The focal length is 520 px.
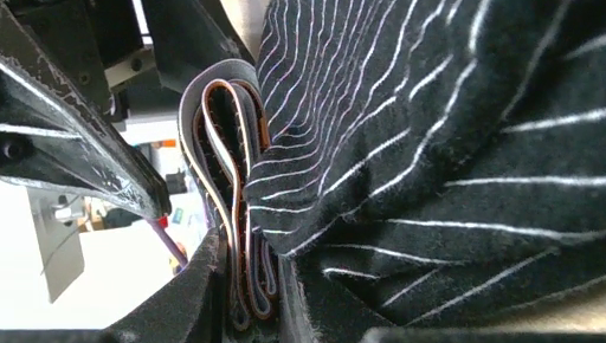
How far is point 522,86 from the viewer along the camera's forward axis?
6.4cm

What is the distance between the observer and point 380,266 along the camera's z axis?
0.333ft

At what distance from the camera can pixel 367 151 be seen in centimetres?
10.0

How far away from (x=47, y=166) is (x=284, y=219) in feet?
0.339

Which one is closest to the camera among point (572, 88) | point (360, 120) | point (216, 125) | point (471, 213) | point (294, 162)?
point (572, 88)

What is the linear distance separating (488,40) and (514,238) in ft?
0.090

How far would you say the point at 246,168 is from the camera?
14.8 centimetres

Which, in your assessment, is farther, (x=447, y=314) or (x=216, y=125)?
(x=216, y=125)

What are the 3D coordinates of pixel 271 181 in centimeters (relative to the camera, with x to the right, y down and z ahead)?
(-0.8, 0.3, 13.3)

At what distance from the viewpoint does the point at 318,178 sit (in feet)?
0.387

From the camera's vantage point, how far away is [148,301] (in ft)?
0.294

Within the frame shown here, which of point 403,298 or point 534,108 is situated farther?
point 403,298

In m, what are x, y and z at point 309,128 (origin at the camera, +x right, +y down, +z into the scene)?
(0.001, -0.011, 0.132)

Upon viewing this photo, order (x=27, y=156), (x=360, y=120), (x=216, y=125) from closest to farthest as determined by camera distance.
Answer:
(x=360, y=120), (x=216, y=125), (x=27, y=156)

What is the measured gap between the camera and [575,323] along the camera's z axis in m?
0.069

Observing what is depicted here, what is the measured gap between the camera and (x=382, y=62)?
0.096 m

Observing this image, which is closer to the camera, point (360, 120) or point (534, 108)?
point (534, 108)

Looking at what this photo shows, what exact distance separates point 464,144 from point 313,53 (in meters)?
0.067

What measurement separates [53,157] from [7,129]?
0.69 inches

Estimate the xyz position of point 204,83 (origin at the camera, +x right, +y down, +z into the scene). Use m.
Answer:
(-0.034, -0.030, 0.174)

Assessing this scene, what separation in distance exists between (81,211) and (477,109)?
1860 millimetres

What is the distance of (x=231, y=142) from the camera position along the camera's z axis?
0.522 ft

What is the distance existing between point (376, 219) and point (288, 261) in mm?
25
